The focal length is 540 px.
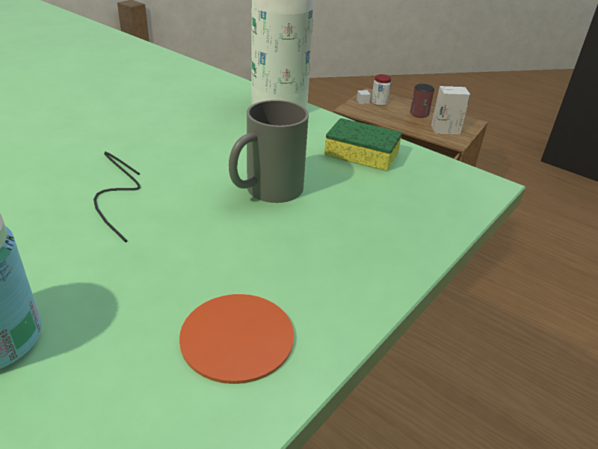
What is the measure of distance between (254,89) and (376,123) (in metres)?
1.261

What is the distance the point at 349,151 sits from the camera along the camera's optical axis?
72.1 centimetres

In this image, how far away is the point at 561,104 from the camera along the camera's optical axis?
8.381 ft

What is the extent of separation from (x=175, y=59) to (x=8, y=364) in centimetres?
70.8

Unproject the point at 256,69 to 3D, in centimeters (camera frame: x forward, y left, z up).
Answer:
(79.7, 6.3, 22.8)

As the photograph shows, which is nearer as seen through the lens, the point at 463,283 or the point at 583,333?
the point at 583,333

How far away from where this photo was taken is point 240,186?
2.025ft

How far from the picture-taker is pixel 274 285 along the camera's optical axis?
1.736ft

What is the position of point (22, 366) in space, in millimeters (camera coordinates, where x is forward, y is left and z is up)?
(437, 223, -114)

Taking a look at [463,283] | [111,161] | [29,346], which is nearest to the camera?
[29,346]

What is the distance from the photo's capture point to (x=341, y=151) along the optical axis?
0.726 meters

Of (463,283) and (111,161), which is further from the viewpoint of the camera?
(463,283)

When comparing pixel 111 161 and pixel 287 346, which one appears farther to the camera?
pixel 111 161

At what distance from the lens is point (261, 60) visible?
30.70 inches

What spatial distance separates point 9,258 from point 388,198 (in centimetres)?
42.1

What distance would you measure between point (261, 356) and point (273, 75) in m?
0.464

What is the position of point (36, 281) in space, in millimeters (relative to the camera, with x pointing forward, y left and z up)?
(516, 250, -54)

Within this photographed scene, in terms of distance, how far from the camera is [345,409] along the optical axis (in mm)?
1515

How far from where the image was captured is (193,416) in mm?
409

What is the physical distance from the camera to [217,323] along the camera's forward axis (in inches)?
18.89

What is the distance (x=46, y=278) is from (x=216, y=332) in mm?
182

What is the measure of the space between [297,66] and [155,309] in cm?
43.9

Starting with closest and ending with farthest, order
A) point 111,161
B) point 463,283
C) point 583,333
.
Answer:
point 111,161
point 583,333
point 463,283
